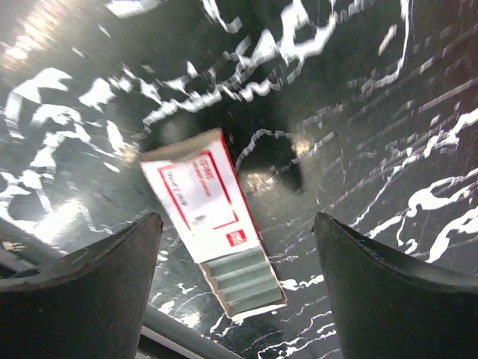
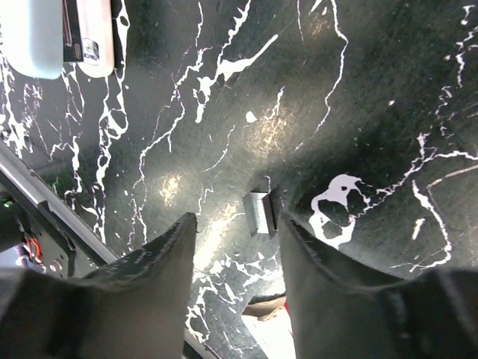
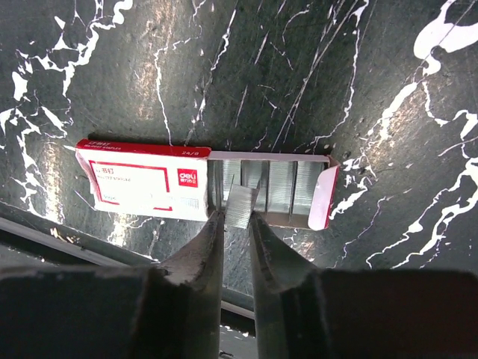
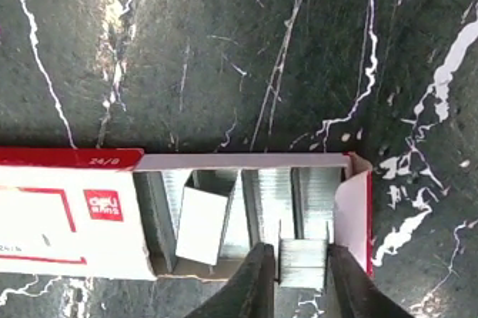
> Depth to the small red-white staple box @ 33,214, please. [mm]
About 157 mm.
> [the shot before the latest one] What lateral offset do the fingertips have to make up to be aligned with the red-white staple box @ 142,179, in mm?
49 mm to the left.
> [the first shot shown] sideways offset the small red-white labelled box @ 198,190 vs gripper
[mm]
20 mm to the left.
